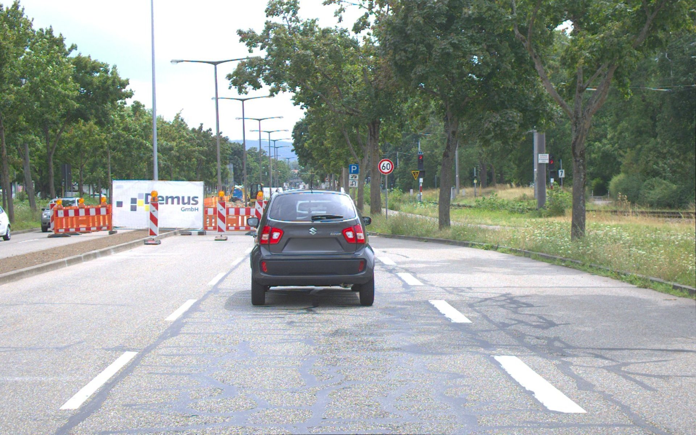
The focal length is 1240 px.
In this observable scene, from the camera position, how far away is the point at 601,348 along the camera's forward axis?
12429mm

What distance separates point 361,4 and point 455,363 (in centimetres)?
4100

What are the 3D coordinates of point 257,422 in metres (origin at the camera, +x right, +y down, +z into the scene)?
(-0.60, 1.40, 8.41)

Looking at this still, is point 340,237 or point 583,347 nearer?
point 583,347

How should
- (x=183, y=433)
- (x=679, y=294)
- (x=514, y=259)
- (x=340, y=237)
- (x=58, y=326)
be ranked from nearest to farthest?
(x=183, y=433) < (x=58, y=326) < (x=340, y=237) < (x=679, y=294) < (x=514, y=259)

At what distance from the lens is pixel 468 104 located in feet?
135

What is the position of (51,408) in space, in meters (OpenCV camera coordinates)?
(-2.08, 1.37, 8.77)

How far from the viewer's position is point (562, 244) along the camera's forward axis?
97.2ft

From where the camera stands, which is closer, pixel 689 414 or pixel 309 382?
pixel 689 414

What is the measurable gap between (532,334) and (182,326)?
12.9 ft

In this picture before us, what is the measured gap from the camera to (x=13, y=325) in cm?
1424

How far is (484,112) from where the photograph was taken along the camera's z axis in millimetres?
39932

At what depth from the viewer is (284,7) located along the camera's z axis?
52170mm

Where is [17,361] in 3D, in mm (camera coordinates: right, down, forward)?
(-2970, 1334, 11249)

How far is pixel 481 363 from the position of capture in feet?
36.7

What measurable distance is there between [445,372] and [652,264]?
12.3m

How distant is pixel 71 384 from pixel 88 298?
831cm

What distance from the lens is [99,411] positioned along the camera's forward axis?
870cm

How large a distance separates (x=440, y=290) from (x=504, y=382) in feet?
30.1

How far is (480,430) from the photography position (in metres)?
8.04

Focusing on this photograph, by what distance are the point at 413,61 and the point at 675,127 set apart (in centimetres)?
3979

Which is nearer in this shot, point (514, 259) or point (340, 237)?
point (340, 237)

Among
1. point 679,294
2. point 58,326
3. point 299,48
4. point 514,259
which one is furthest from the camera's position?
point 299,48
